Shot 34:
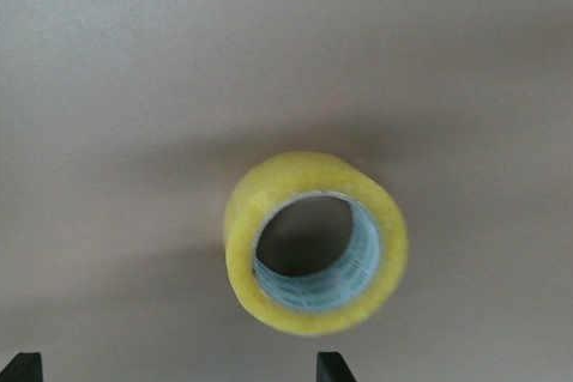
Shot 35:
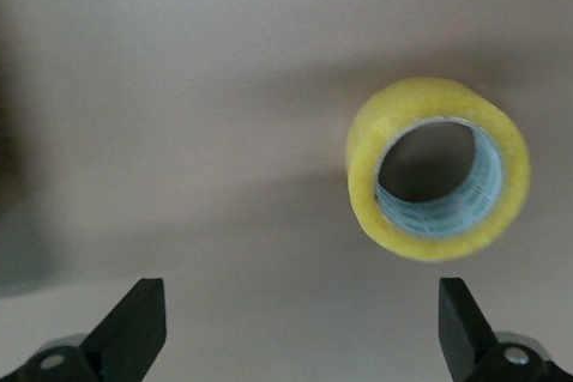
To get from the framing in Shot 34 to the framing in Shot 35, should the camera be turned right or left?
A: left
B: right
A
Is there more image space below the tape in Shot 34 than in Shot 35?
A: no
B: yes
A
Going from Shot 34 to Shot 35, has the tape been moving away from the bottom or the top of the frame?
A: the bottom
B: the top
A
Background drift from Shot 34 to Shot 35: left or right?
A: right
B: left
A
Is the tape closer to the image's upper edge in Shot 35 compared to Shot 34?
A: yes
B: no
A
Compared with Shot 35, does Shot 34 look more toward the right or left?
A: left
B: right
B
